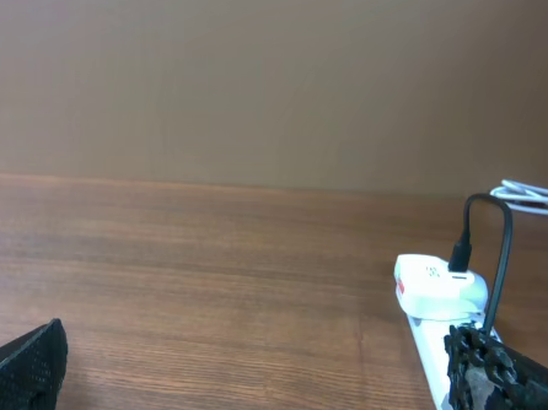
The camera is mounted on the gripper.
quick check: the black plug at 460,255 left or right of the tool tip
Looks like right.
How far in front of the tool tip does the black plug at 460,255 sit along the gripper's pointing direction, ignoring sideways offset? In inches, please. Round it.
About 9 in along the axis.
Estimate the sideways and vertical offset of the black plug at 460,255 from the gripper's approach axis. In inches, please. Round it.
Move 7 in to the right and 5 in down.
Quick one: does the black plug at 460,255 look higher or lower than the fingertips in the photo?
In the photo, the black plug at 460,255 appears higher than the fingertips.
